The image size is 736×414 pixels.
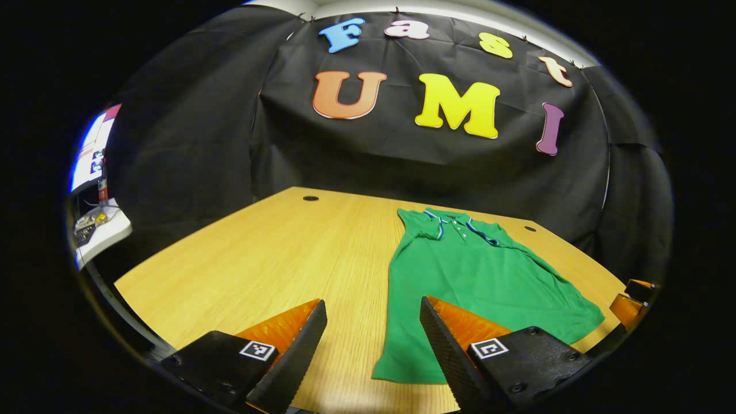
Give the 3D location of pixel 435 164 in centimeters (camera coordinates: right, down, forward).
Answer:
(26.3, -20.3, 66.3)

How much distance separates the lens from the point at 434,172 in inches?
26.52

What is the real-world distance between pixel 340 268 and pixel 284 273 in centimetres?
9.0

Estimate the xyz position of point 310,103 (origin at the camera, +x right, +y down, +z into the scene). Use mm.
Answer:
(-249, -523, 642)

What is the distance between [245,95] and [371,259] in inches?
36.34

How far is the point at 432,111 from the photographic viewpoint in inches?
23.75

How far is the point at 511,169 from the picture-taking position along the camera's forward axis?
23.59 inches

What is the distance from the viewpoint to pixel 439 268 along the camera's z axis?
0.953ft

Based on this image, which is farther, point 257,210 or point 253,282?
point 257,210

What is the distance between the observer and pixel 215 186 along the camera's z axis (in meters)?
0.58

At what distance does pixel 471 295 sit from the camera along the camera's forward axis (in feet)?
0.72

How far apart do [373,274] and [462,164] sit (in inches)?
23.92

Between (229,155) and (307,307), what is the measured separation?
83.0cm

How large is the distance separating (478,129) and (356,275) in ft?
2.41

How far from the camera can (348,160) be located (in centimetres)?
71.2

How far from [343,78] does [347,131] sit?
0.31 m

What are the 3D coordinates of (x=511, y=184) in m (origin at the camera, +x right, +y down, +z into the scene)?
(0.626, -0.128, 0.619)

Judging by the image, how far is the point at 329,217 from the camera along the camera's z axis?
1.593ft

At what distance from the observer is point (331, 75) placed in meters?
0.61

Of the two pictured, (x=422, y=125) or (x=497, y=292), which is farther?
(x=422, y=125)

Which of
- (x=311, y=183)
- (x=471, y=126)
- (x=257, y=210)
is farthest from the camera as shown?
(x=311, y=183)

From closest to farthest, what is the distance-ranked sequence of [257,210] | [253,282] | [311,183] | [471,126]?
[253,282]
[257,210]
[471,126]
[311,183]

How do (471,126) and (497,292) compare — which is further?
(471,126)
